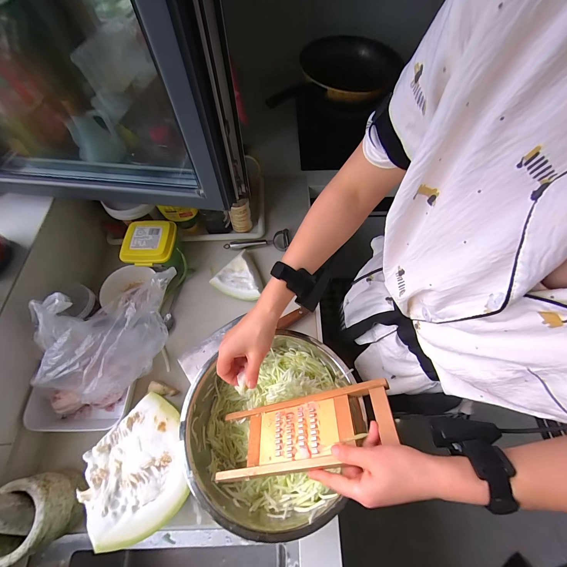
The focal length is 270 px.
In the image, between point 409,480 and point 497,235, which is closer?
point 497,235

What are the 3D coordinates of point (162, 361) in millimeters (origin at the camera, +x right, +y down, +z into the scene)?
(-261, 168, 584)

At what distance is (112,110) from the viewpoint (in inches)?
28.70

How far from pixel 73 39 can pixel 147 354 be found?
76.6 centimetres

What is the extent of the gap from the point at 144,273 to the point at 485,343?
0.662m

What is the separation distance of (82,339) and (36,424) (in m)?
0.217

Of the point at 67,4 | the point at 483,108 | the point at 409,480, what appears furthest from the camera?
the point at 67,4

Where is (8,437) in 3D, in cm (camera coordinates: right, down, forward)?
(-48.9, 27.4, 48.1)

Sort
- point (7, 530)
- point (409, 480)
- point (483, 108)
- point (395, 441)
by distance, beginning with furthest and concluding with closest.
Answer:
point (7, 530)
point (395, 441)
point (409, 480)
point (483, 108)

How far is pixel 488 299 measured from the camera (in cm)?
22.4

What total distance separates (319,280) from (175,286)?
16.17 inches

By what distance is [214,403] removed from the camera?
0.514 m

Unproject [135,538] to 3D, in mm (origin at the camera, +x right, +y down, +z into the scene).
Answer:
(-210, 362, 383)

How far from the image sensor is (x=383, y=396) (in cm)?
36.3

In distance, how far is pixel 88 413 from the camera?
0.543 meters

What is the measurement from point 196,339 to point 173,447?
232 millimetres

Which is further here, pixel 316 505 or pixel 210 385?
pixel 210 385

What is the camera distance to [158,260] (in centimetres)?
60.6

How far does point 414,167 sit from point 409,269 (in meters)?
0.104

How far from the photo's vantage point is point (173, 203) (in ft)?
1.649

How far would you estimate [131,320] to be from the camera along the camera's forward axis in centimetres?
46.0

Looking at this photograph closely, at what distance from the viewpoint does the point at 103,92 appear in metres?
0.688

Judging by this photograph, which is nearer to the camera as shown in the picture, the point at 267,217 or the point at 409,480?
the point at 409,480
